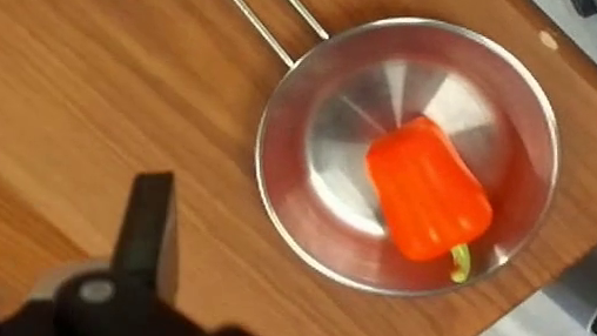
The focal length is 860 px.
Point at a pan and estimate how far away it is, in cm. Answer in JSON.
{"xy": [346, 149], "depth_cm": 42.3}
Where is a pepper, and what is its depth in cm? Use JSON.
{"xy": [428, 188], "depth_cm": 38.7}
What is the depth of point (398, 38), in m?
0.387
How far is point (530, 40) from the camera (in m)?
0.393
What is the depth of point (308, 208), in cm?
43.2
